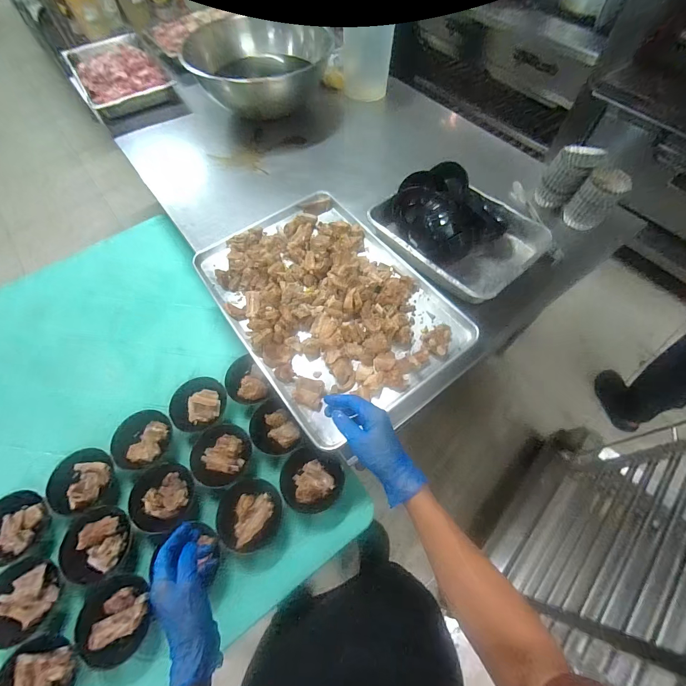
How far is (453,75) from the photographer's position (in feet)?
6.994

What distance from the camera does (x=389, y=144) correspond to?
1195 millimetres

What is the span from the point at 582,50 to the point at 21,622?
2596 millimetres

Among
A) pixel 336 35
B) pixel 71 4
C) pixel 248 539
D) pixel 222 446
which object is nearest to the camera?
pixel 248 539

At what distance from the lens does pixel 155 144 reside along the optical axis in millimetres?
1222

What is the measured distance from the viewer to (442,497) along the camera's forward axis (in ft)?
4.626

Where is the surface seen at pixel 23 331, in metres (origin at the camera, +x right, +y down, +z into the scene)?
(-0.902, -0.034, 0.932)

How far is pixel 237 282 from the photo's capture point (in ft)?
2.845

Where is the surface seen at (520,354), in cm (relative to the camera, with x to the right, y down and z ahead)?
(86.7, 5.8, 161.0)

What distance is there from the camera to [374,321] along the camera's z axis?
76.9 centimetres

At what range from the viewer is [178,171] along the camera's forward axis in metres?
1.134

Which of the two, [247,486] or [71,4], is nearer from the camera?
[247,486]

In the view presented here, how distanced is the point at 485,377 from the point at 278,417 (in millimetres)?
1125

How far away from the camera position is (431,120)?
1.220m

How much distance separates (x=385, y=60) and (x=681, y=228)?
149.0 centimetres

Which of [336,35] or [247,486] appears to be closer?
[247,486]

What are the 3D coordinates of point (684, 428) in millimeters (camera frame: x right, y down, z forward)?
(796, 200, 769)

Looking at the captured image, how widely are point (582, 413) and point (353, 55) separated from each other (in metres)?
1.799

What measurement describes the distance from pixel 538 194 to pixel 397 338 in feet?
2.090

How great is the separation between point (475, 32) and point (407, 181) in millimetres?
1853

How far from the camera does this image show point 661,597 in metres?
0.553

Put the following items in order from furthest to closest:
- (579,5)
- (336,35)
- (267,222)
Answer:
1. (579,5)
2. (336,35)
3. (267,222)

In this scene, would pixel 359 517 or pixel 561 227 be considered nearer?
pixel 359 517
